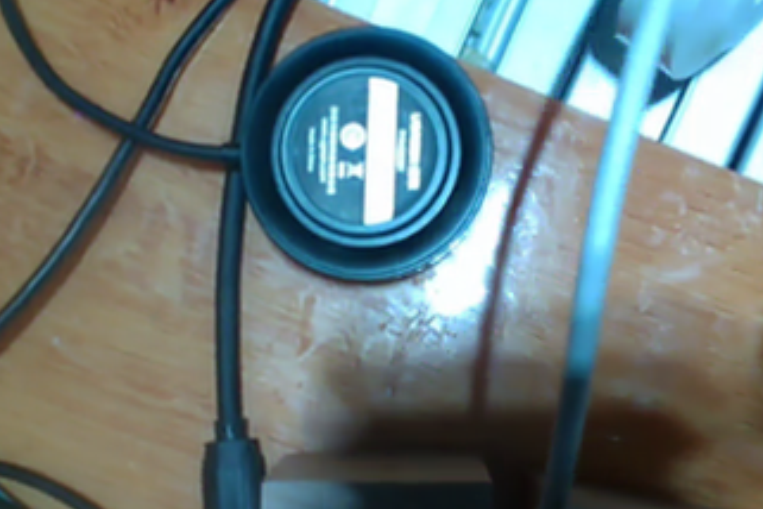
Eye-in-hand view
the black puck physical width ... 5.8cm
